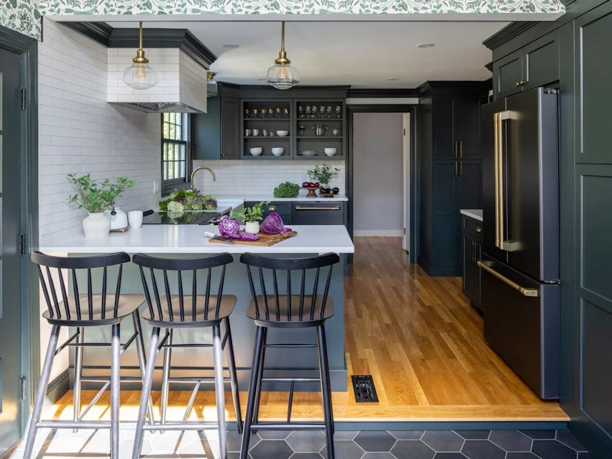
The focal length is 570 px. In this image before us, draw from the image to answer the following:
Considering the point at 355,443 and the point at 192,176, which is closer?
the point at 355,443

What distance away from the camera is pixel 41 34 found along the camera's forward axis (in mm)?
2988

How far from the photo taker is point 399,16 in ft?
9.46

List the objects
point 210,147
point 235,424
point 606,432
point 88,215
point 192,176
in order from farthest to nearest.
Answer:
point 210,147 → point 192,176 → point 88,215 → point 235,424 → point 606,432

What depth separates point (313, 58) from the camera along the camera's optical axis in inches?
204

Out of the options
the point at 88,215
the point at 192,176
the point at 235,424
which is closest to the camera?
the point at 235,424

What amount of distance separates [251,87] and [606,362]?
547 cm

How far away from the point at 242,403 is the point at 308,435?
1.67 feet

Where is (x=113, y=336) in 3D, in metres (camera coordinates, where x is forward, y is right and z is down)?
(2.51, -0.85, 0.47)

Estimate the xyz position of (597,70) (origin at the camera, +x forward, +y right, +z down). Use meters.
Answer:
(2.52, 1.31, -0.72)

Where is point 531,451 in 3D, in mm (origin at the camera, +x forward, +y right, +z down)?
(2688, 1078, 1062)

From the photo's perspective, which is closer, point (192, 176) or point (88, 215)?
point (88, 215)

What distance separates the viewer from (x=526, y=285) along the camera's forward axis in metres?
3.14

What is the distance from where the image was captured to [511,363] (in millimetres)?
3530

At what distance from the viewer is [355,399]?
315 cm

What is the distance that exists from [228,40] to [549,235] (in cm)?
284

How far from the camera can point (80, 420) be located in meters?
2.68

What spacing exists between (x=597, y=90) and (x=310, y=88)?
478 centimetres

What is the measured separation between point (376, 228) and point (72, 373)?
24.8ft

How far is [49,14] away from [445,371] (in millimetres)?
3075

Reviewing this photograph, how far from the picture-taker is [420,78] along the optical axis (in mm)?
6439

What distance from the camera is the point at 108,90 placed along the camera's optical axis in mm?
3994

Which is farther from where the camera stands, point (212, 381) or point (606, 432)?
point (212, 381)
